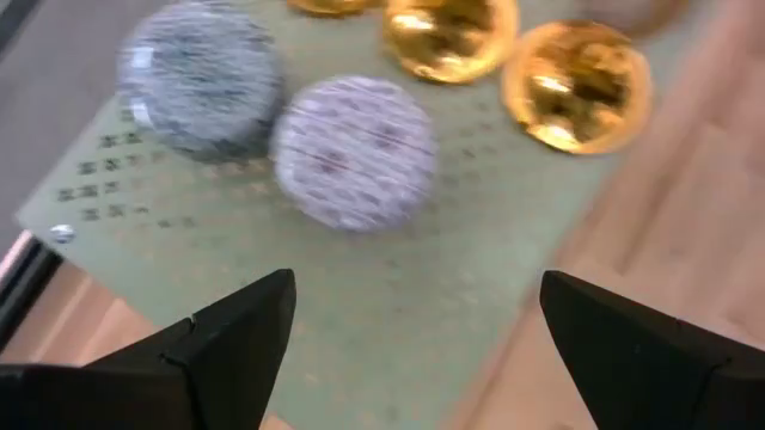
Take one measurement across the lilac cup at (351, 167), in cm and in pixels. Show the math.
Real size ~ 5.9 cm
Endpoints: (345, 229), (361, 77)
Apparent size = sqrt((361 - 345)**2 + (229 - 77)**2) = 153 px
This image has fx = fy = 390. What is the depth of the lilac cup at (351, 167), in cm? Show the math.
Distance from the camera = focal length * real size / apparent size = 390 * 5.9 / 153 = 15.0 cm
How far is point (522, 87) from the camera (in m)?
0.18
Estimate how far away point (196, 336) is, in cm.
6.7
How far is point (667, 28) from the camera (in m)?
0.19
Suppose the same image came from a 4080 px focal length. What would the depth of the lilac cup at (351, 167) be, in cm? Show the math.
Distance from the camera = focal length * real size / apparent size = 4080 * 5.9 / 153 = 157.3 cm
